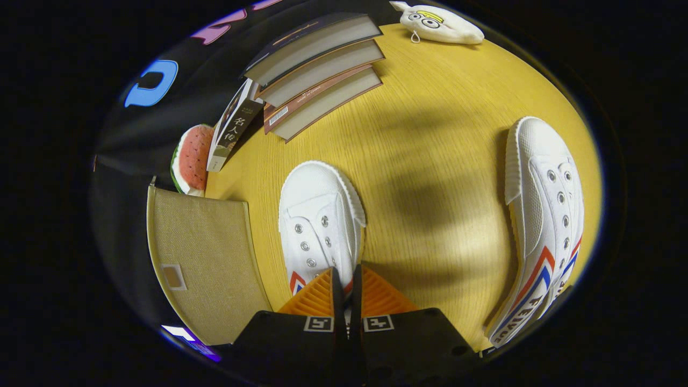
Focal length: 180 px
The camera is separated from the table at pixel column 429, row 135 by 6.0in.
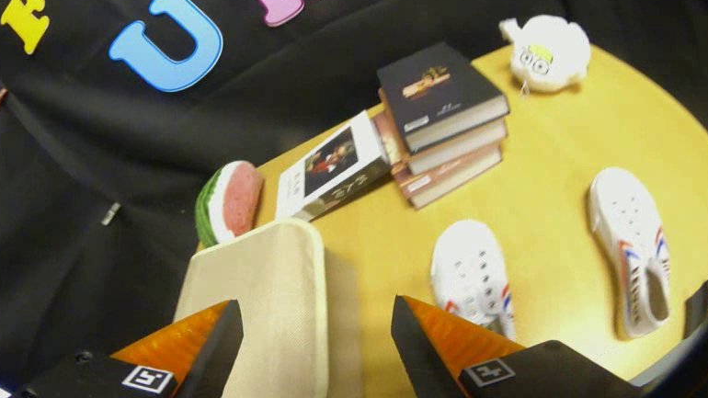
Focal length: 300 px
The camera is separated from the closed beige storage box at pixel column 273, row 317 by 11.0in.
